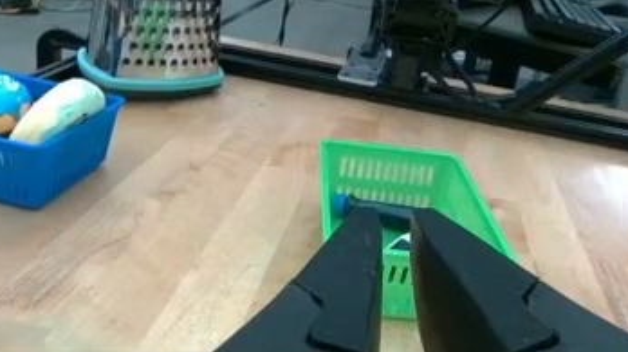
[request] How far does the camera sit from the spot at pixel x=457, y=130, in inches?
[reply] Roughly 26.9 in.
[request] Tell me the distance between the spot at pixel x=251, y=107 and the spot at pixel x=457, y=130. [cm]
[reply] Roughly 24.2 cm.
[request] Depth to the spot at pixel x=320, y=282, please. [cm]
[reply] Roughly 7.7 cm.
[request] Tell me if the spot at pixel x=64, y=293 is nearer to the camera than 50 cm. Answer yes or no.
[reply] Yes.
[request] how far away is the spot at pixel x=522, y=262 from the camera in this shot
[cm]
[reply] Roughly 44.6 cm.
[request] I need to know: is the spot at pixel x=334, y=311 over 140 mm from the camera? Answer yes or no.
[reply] No.
